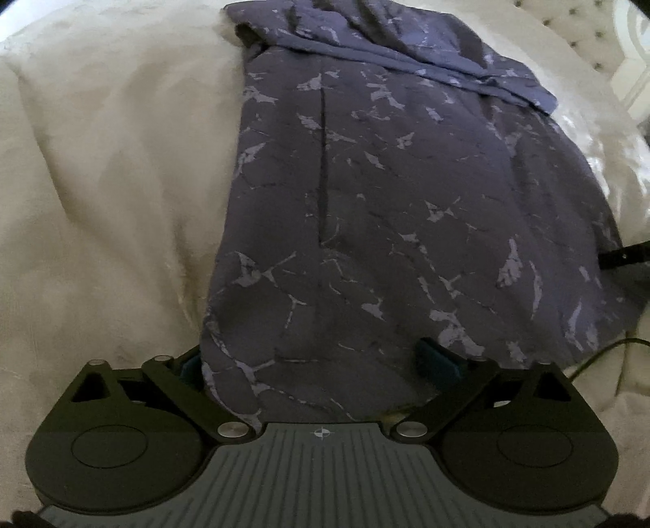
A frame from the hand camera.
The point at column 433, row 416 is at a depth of 0.06 m.
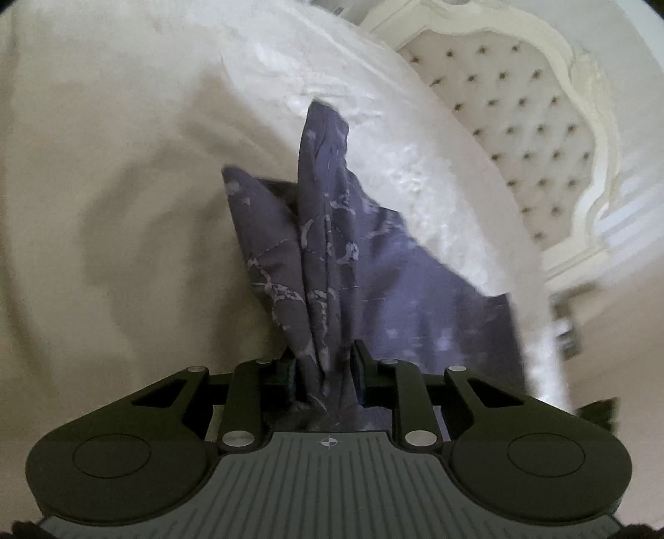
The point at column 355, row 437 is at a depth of 0.06 m.
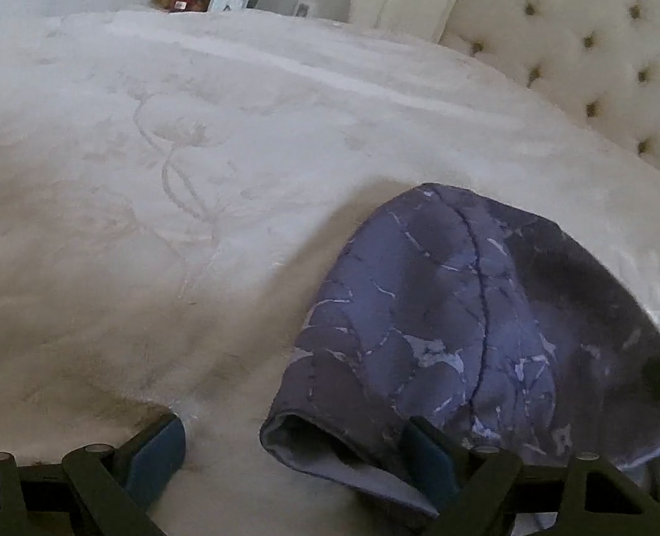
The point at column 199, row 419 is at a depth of 0.12 m.
